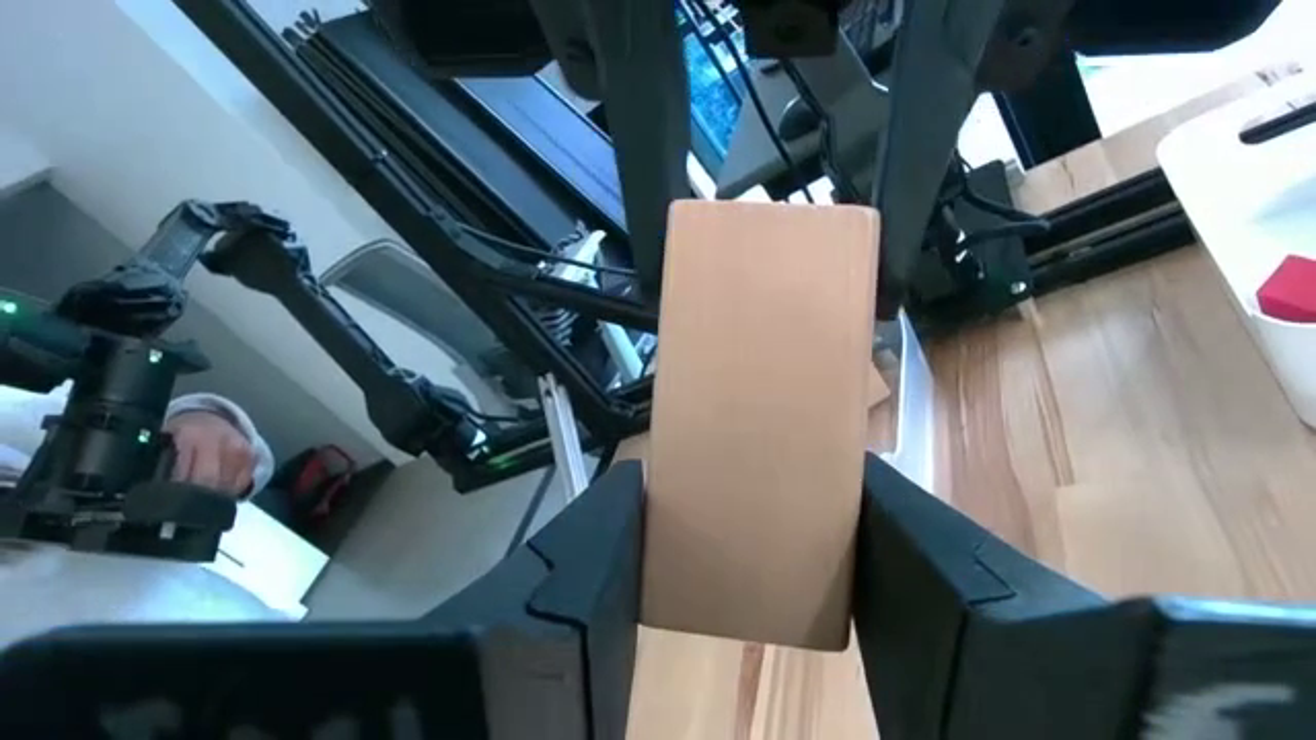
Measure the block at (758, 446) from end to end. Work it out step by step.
Physical span: about 6.0 cm
Edge pixels: (742, 638), (779, 204)
Apparent span = sqrt((779 - 742)^2 + (638 - 204)^2) = 436 px
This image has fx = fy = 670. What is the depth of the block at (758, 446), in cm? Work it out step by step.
Distance from the camera = focal length * physical span / apparent span = 670 * 6.0 / 436 = 9.2 cm
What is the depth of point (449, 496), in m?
3.23
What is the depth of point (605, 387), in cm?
72.5
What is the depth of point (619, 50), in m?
0.11
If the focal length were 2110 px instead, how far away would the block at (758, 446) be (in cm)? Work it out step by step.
Distance from the camera = focal length * physical span / apparent span = 2110 * 6.0 / 436 = 29.0 cm
